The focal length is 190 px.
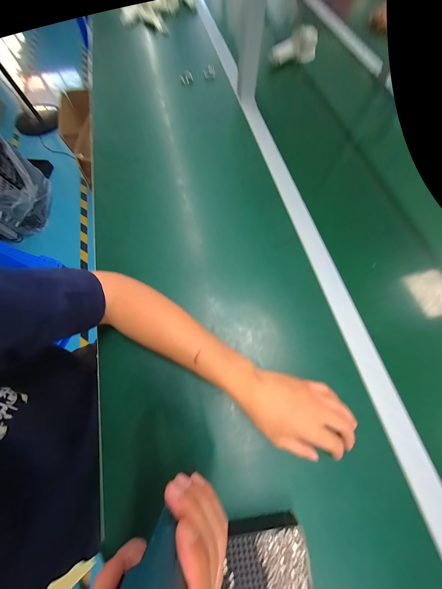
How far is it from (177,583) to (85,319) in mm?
239

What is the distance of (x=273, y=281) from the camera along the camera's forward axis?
2.188 feet

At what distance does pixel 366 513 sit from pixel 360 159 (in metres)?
0.978

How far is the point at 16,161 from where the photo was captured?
0.928 m

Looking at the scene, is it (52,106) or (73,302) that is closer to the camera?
(73,302)

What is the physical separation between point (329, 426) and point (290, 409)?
0.054m

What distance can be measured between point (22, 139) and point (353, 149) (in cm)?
191.5

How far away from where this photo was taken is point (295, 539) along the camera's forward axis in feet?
0.712

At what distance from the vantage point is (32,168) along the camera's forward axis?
3.354ft

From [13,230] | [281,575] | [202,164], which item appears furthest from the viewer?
[13,230]

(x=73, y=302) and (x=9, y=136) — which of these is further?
(x=9, y=136)

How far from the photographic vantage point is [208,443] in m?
0.281

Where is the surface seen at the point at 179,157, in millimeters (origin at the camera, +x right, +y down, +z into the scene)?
(-162, -529, 728)

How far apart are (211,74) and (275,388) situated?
0.949 meters

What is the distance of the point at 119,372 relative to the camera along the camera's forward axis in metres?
0.287

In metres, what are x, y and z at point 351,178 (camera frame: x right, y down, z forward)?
(0.516, -0.460, 0.745)

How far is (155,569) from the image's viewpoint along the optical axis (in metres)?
0.112

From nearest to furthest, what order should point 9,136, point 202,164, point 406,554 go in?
point 406,554, point 202,164, point 9,136

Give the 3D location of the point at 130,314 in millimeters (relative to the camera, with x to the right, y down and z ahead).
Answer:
(-122, 27, 255)

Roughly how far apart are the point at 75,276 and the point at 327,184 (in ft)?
3.094

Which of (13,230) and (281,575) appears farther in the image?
(13,230)

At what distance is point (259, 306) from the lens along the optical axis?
730 mm

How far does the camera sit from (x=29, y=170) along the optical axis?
3.355 feet
